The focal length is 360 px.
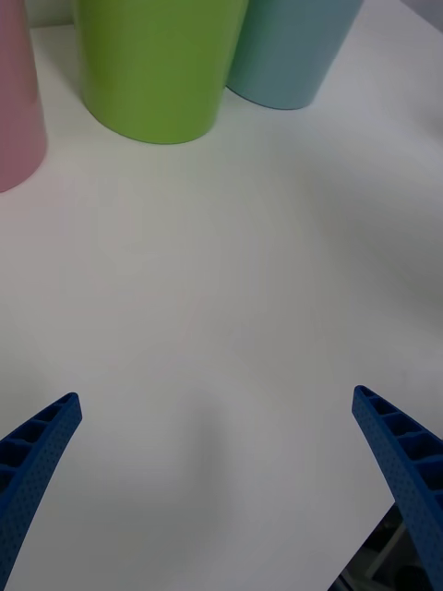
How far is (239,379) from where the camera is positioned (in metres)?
0.267

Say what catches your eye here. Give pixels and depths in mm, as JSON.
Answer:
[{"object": "pink bin", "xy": [17, 102], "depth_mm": 268}, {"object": "blue bin", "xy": [286, 47], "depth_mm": 397}, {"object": "green bin", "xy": [156, 69], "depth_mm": 313}]

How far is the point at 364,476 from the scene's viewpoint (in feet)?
0.836

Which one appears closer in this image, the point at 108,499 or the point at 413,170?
the point at 108,499

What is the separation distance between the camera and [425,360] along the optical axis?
12.58 inches

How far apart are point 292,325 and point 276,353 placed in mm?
31

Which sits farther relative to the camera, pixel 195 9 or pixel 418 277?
pixel 418 277

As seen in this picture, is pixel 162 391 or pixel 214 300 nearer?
pixel 162 391

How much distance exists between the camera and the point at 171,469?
22.5 centimetres

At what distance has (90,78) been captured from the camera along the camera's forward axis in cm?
34.4

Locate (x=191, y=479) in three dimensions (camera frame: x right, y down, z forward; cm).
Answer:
(-1.8, 11.3, 22.5)

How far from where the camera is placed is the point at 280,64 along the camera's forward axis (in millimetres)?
413

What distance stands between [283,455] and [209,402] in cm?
6.2

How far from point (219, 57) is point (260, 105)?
0.144 m

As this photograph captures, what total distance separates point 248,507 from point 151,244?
211mm

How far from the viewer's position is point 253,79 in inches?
17.09

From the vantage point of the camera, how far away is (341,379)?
288mm

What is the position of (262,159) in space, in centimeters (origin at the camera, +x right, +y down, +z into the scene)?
(4.8, -15.5, 40.6)
